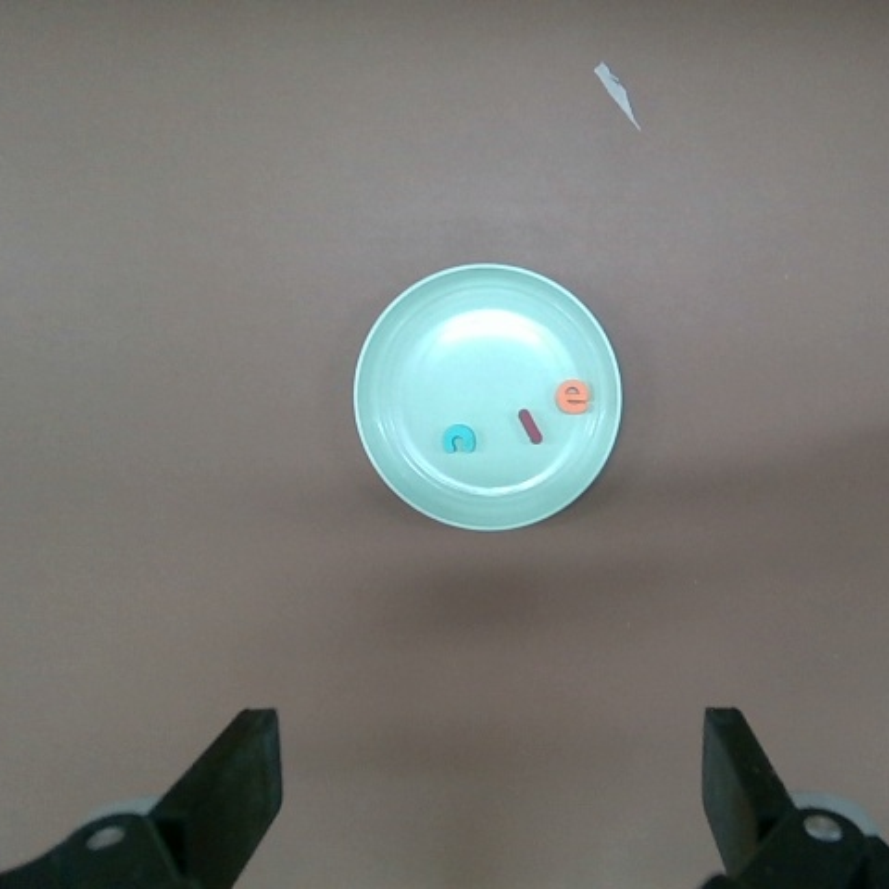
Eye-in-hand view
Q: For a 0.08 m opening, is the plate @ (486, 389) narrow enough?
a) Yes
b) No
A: b
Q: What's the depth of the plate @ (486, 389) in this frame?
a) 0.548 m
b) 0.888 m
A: a
